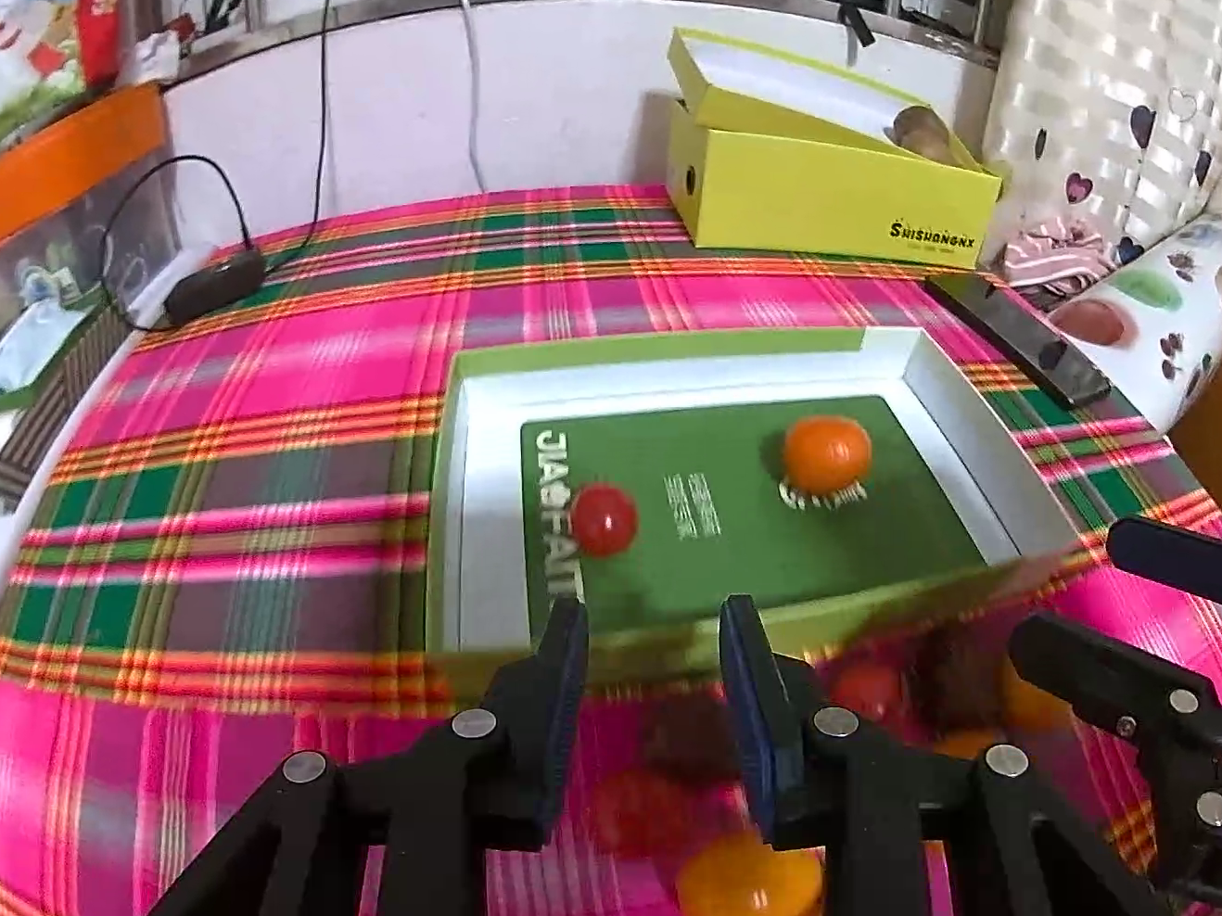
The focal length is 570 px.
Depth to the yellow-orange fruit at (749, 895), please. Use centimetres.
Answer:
11.1 cm.
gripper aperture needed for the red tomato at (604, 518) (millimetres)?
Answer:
25 mm.
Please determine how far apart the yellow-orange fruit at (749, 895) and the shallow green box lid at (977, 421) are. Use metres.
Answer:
0.231 m.
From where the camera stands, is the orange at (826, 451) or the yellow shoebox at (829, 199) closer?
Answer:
The orange.
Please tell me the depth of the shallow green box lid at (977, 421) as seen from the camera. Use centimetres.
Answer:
24.7 cm.
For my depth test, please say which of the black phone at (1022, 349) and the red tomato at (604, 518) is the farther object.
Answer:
The black phone.
